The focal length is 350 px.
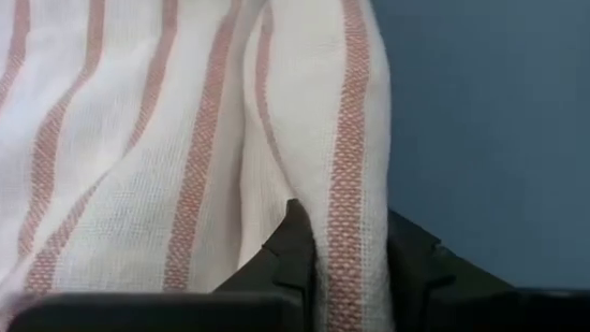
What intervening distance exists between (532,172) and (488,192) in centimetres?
1.9

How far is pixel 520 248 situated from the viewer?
11.6cm

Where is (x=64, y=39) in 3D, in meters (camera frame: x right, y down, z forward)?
(-0.111, -0.061, 0.168)

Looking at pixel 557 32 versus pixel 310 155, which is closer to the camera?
pixel 310 155

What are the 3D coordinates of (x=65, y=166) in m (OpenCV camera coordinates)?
(-0.093, 0.000, 0.142)

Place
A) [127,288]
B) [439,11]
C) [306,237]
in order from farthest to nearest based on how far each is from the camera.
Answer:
[439,11] > [127,288] > [306,237]

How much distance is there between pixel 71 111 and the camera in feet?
0.49

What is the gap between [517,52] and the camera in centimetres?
14.2

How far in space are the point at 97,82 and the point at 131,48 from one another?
0.02 metres

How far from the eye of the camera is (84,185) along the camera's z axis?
137 millimetres

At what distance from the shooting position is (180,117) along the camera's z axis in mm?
131

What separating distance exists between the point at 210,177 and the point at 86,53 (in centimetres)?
9.7

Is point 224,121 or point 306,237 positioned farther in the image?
point 224,121

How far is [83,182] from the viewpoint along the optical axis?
139mm

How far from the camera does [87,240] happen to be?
0.373ft

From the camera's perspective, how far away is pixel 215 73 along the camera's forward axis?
140 mm

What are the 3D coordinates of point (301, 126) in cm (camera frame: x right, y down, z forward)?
(0.2, -1.2, 10.5)

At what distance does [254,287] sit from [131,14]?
0.15 meters

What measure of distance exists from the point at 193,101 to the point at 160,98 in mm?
16

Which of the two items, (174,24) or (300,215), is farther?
(174,24)

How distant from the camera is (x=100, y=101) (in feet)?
0.49

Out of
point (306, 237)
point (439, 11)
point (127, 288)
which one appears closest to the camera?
point (306, 237)

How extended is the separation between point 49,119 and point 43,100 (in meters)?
0.01
